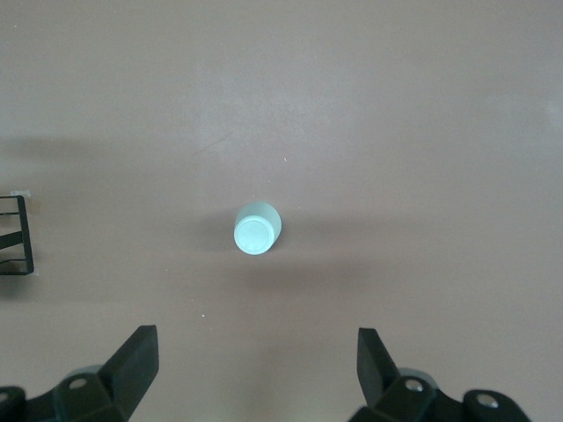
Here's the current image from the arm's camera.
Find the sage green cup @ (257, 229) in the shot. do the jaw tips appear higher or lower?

lower

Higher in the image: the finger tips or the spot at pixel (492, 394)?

the finger tips

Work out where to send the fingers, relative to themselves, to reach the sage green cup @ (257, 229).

2 centimetres to the left, 0 centimetres up and 31 centimetres forward

